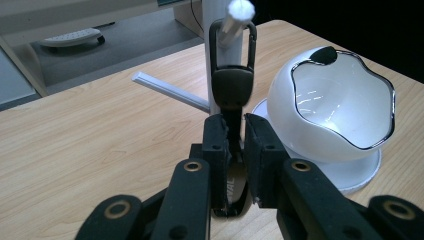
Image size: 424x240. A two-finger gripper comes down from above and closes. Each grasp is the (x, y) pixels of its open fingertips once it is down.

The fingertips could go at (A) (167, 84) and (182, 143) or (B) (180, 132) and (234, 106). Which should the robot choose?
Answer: A

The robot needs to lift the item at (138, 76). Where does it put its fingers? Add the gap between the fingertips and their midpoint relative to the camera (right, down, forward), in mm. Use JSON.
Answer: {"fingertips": [[118, 122], [233, 103]], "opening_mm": 79, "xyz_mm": [-23, -5, 148]}

